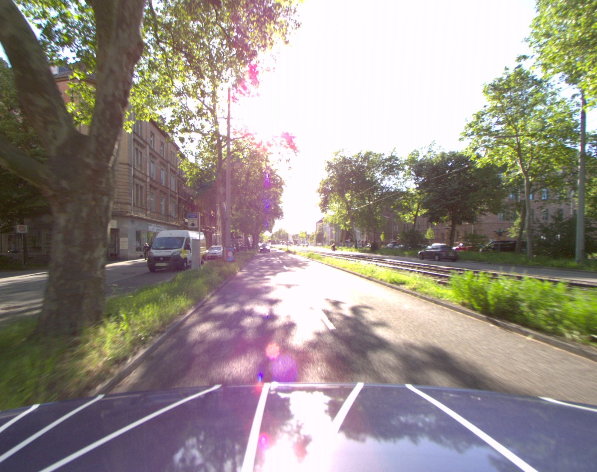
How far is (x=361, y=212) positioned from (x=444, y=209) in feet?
72.7

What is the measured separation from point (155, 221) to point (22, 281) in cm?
1929

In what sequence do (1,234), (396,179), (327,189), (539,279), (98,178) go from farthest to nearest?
1. (327,189)
2. (396,179)
3. (1,234)
4. (539,279)
5. (98,178)

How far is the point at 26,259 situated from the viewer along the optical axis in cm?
1781

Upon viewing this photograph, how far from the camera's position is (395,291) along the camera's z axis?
906 centimetres

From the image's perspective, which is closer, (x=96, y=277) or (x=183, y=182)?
(x=96, y=277)

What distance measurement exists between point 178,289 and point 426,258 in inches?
1030

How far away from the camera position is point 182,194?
1609 inches

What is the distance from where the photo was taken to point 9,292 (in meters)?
8.69

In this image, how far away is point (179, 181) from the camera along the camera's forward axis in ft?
129

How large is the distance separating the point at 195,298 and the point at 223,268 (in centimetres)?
762

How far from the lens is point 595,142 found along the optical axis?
24821mm

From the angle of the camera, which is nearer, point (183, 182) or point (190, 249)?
point (190, 249)

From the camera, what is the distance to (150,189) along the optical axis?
28901mm

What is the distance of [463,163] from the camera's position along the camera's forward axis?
36.2 metres

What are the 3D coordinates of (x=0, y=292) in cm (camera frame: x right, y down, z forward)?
(-1084, 204, 873)

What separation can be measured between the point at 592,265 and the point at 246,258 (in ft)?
73.0

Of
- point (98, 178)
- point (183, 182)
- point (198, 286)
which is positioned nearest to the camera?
point (98, 178)

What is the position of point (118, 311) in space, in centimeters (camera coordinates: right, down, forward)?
(-333, 139, 468)

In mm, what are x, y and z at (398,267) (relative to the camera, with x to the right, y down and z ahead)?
(6533, 2111, 19452)

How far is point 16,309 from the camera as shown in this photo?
6708 mm

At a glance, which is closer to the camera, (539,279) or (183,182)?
(539,279)

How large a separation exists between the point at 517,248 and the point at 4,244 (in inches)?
1911
